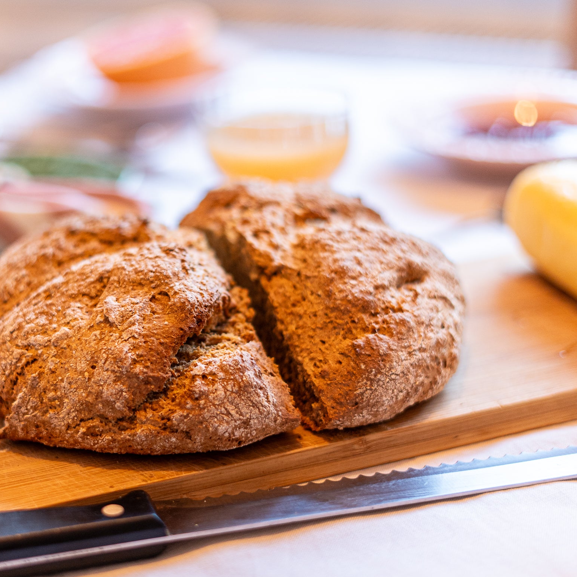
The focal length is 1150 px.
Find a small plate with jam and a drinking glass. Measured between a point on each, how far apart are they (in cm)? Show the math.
Small plate with jam: at (525, 123), depth ≈ 72.3 cm
Drinking glass: at (276, 133), depth ≈ 66.3 cm
Difference across the image ≈ 16.1 cm
Depth difference = 72.3 - 66.3 = 6.0 cm
Total distance = √(difference across the image² + depth difference²) = √(16.1² + 6.0²) = 17.2 cm
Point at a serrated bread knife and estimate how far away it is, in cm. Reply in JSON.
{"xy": [148, 527], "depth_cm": 41.0}
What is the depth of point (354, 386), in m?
0.44
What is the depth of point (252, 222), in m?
0.51
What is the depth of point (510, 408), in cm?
47.0
